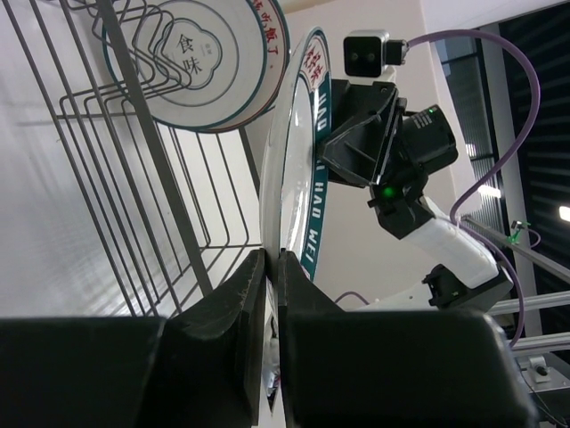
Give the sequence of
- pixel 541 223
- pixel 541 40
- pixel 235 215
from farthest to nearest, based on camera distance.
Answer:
pixel 541 223
pixel 541 40
pixel 235 215

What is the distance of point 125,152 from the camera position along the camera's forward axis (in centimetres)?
38.7

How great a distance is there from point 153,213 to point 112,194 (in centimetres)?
7.1

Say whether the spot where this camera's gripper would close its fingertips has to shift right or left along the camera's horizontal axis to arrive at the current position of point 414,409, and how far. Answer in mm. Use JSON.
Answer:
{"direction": "right", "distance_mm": 17}

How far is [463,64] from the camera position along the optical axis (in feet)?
11.838

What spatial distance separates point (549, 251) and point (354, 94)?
4.068 meters

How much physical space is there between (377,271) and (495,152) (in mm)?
3328

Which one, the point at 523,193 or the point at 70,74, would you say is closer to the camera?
the point at 70,74

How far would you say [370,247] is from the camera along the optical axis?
1065 mm

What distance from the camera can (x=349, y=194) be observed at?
105.8 centimetres

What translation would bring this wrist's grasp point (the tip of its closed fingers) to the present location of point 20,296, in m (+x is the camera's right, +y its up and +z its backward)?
(-0.178, -0.038, -0.089)

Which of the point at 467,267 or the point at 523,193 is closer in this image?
the point at 467,267

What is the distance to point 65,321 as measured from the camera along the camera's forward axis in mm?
34

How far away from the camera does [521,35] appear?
3222mm

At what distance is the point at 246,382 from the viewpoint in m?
0.076

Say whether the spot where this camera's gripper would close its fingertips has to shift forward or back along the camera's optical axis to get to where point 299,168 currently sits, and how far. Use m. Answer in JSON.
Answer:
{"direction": "forward", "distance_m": 0.103}

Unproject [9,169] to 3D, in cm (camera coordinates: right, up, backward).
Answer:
(-20.0, 3.2, -24.8)

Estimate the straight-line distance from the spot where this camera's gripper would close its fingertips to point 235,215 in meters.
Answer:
0.569

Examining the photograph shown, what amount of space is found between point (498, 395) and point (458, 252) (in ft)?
1.784

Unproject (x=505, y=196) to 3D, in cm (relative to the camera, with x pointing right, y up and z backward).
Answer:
(228.2, 18.6, -363.7)

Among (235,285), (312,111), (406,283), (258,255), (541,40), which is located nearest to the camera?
(235,285)

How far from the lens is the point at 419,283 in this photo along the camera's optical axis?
0.632 metres

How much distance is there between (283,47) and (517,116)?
12.988 ft

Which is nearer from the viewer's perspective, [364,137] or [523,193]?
[364,137]

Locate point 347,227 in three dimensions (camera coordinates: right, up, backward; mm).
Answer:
(183, -41, -1074)

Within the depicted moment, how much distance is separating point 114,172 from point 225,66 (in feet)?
0.581

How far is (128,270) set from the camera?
1.156 ft
